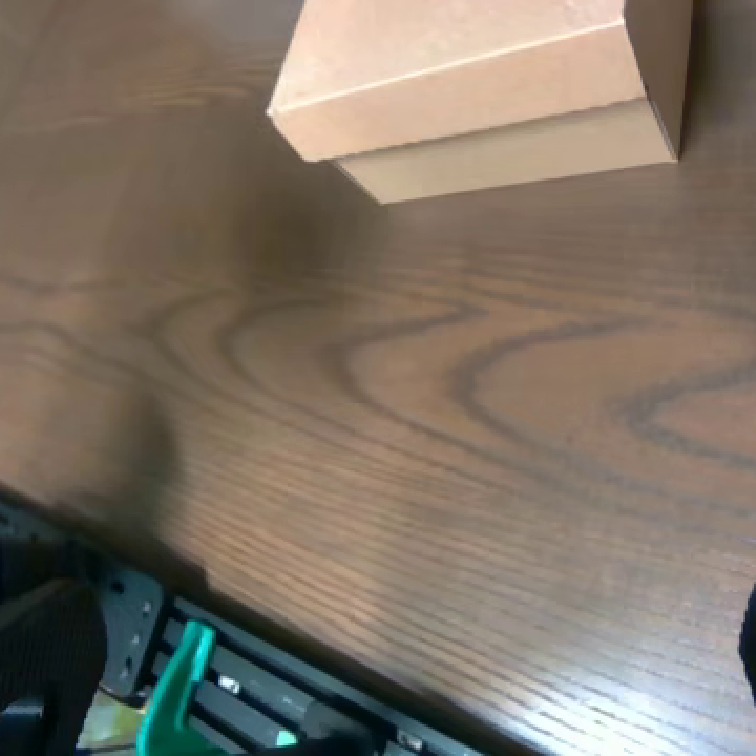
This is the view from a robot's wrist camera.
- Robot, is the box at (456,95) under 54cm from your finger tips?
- Yes.
